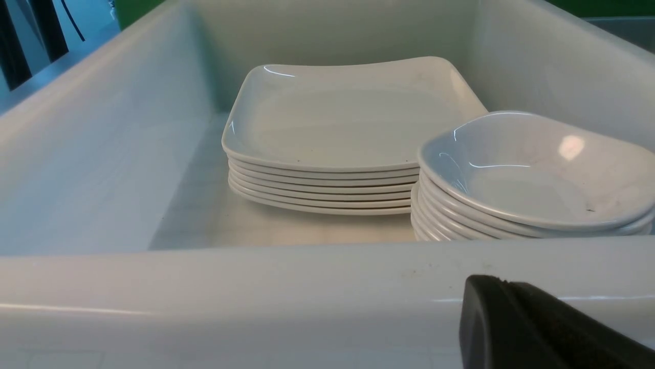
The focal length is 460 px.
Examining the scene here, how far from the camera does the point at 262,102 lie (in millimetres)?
481

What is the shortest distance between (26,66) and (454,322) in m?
1.035

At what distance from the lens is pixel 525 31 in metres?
0.440

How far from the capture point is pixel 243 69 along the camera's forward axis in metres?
0.586

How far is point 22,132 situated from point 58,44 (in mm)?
867

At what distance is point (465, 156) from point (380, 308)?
0.202 meters

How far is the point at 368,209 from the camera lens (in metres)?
0.370

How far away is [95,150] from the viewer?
0.329m

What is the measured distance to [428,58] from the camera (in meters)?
0.541

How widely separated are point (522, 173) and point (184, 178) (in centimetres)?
32.8

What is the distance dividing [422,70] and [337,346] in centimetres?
45.1

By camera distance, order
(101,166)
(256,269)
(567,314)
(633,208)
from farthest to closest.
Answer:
1. (101,166)
2. (633,208)
3. (256,269)
4. (567,314)

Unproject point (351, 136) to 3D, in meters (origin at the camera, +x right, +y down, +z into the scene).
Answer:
(0.022, -0.051, 0.443)

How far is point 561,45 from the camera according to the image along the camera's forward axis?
377 mm

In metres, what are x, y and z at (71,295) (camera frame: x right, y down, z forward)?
(-0.076, 0.031, 0.138)

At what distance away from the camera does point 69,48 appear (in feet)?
3.281

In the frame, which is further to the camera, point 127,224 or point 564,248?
point 127,224

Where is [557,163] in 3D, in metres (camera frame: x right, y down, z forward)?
(0.149, -0.018, 0.302)

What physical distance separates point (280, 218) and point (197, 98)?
0.721ft

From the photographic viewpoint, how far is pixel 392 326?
13.0 centimetres

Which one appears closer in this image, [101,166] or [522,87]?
[101,166]

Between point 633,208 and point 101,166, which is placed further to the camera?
point 101,166

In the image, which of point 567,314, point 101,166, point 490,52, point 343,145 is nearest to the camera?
point 567,314
